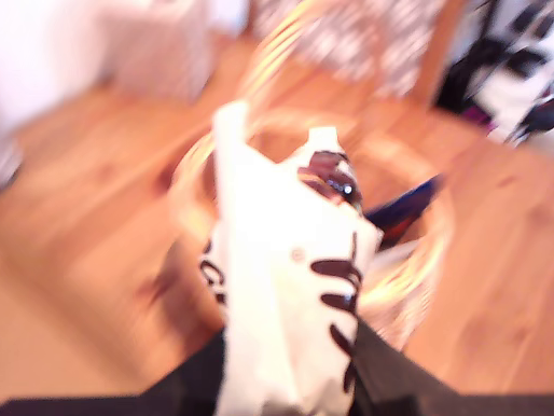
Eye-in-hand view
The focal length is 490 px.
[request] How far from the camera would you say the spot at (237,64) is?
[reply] roughly 0.742 meters
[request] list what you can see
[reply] wicker basket with handle, white bag with dark markings, dark shiny item, dark blue item, wood floor, dark gripper parts
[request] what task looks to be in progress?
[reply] moving a white bag into or out of a basket
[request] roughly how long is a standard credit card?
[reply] about 8.6 cm
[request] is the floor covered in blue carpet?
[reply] No, it's an orange-brown surface that looks like wood.
